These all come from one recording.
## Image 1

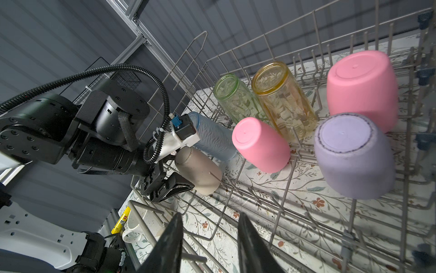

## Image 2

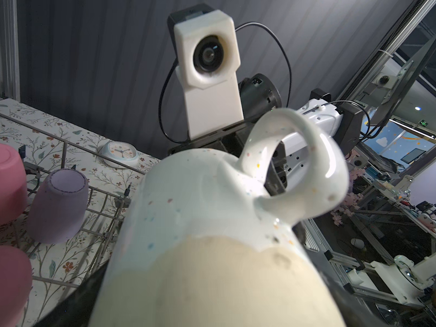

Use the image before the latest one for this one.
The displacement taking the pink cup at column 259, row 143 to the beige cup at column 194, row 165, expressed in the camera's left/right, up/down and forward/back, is 0.114 meters left, 0.048 meters down and 0.074 meters forward.
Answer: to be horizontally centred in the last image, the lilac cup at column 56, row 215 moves right.
